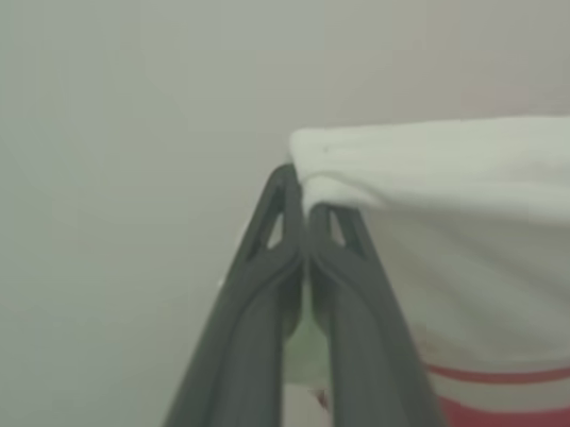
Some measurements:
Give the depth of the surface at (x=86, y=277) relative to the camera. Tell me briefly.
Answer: Along the camera's viewing axis, the surface at (x=86, y=277) is 391 mm out.
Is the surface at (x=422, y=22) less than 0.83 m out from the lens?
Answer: yes
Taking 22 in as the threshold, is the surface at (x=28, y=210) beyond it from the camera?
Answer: no
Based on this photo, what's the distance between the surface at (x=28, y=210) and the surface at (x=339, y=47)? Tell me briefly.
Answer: The distance from the surface at (x=28, y=210) to the surface at (x=339, y=47) is 240 mm.
